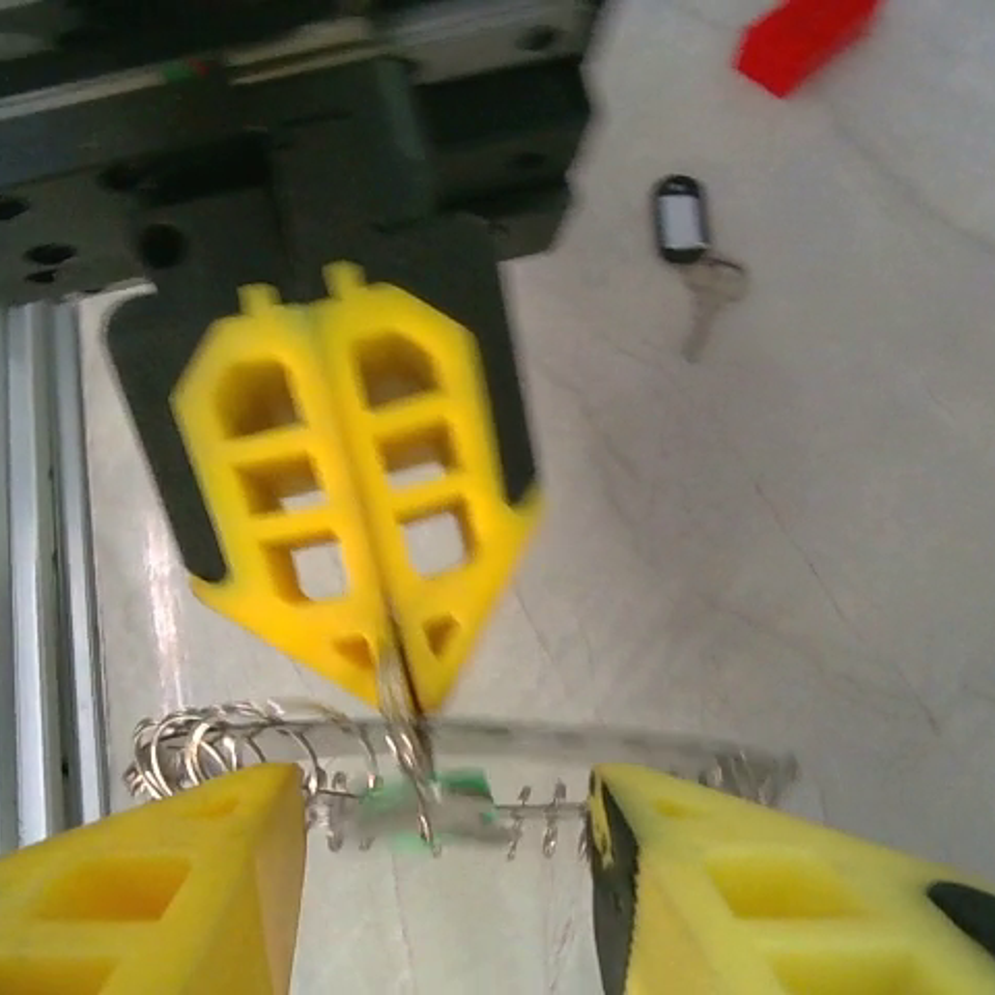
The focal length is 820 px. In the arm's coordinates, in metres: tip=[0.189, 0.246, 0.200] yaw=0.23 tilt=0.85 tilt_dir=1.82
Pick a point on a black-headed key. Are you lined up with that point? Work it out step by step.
Black-headed key: at (676, 218)
Where the gripper would land if it went straight down: (460, 827)
Offset right in the picture: about 0.099 m
Offset up in the picture: about 0.241 m
Picture right, in the arm's axes = (cos(yaw), sin(yaw)) = (cos(0.23), sin(0.23)) = (0.974, 0.228)
Picture up, in the arm's axes = (-sin(yaw), cos(yaw)) = (-0.228, 0.974)
Move = offset right * picture right + offset up * picture up = 0.099 * (0.974, 0.228) + 0.241 * (-0.228, 0.974) = (0.041, 0.257) m
Goal = tip + move = (0.189, 0.246) + (0.041, 0.257) = (0.230, 0.503) m
Length of the move = sqrt(0.041^2 + 0.257^2) = 0.260 m
Lined up (within 0.02 m)? 0.260 >= 0.02, so no
